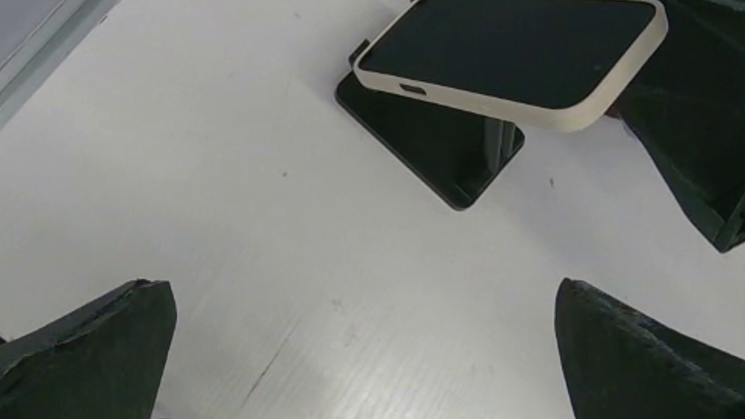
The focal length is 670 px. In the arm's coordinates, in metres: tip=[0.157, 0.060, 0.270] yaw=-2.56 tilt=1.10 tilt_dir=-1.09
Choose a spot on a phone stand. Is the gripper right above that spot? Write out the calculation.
Phone stand: at (451, 144)
Going straight down, the gripper lands at: (287, 333)
Error right in the image ~ 0.099 m
Error up in the image ~ 0.117 m
Image right, in the arm's axes = (cos(yaw), sin(yaw)) = (cos(-2.56), sin(-2.56)) = (-0.836, -0.549)
Image up, in the arm's axes = (-sin(yaw), cos(yaw)) = (0.549, -0.836)
Move = error right * image right + error up * image up = 0.099 * (-0.836, -0.549) + 0.117 * (0.549, -0.836) = (-0.019, -0.152) m
Goal = tip + move = (0.157, 0.060) + (-0.019, -0.152) = (0.138, -0.092) m
Distance to move = sqrt((-0.019)**2 + (-0.152)**2) = 0.153 m
Lined up (within 0.02 m)? 0.153 >= 0.02, so no
